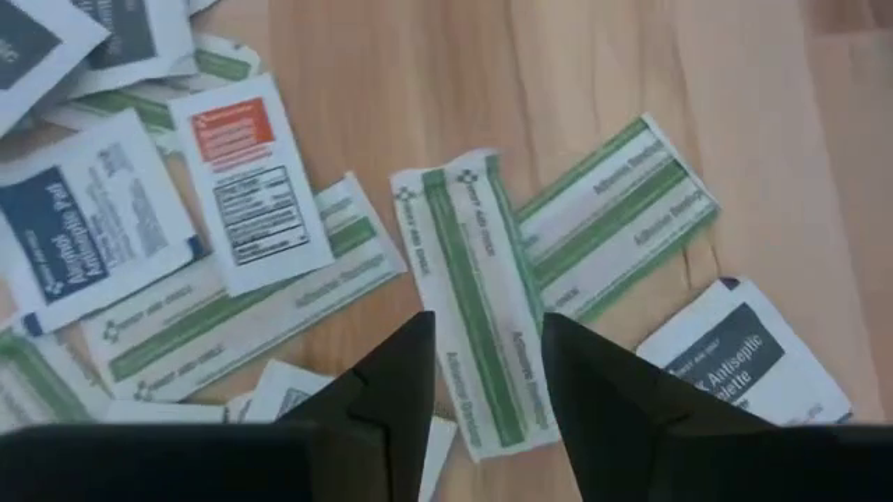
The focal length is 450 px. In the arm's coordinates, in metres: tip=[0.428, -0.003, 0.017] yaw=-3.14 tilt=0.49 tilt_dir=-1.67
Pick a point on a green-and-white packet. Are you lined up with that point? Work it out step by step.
Green-and-white packet: at (476, 285)
Going straight down, the gripper lands at: (477, 326)
Offset right in the image ~ -0.001 m
Offset up in the image ~ 0.012 m
Image right, in the arm's axes = (cos(yaw), sin(yaw)) = (cos(-3.14), sin(-3.14)) = (-1.000, -0.002)
Image up, in the arm's axes = (-sin(yaw), cos(yaw)) = (0.002, -1.000)
Move = offset right * image right + offset up * image up = -0.001 * (-1.000, -0.002) + 0.012 * (0.002, -1.000) = (0.001, -0.012) m
Goal = tip + move = (0.428, -0.003) + (0.001, -0.012) = (0.429, -0.015) m
Length of the move = sqrt(0.001**2 + (-0.012)**2) = 0.012 m
Lined up (within 0.02 m)? 0.012 < 0.02, so yes
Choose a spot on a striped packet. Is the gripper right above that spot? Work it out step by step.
Striped packet: at (624, 209)
Going straight down, the gripper lands at: (477, 326)
Offset right in the image ~ 0.046 m
Offset up in the image ~ 0.036 m
Image right, in the arm's axes = (cos(yaw), sin(yaw)) = (cos(-3.14), sin(-3.14)) = (-1.000, -0.002)
Image up, in the arm's axes = (-sin(yaw), cos(yaw)) = (0.002, -1.000)
Move = offset right * image right + offset up * image up = 0.046 * (-1.000, -0.002) + 0.036 * (0.002, -1.000) = (-0.046, -0.036) m
Goal = tip + move = (0.428, -0.003) + (-0.046, -0.036) = (0.382, -0.039) m
Length of the move = sqrt((-0.046)**2 + (-0.036)**2) = 0.058 m
Lined up (within 0.02 m)? 0.058 >= 0.02, so no
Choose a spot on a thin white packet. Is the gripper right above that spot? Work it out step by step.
Thin white packet: at (101, 236)
Going straight down, the gripper lands at: (477, 326)
Offset right in the image ~ -0.110 m
Offset up in the image ~ 0.026 m
Image right, in the arm's axes = (cos(yaw), sin(yaw)) = (cos(-3.14), sin(-3.14)) = (-1.000, -0.002)
Image up, in the arm's axes = (-sin(yaw), cos(yaw)) = (0.002, -1.000)
Move = offset right * image right + offset up * image up = -0.110 * (-1.000, -0.002) + 0.026 * (0.002, -1.000) = (0.110, -0.026) m
Goal = tip + move = (0.428, -0.003) + (0.110, -0.026) = (0.538, -0.029) m
Length of the move = sqrt(0.110**2 + (-0.026)**2) = 0.113 m
Lined up (within 0.02 m)? 0.113 >= 0.02, so no
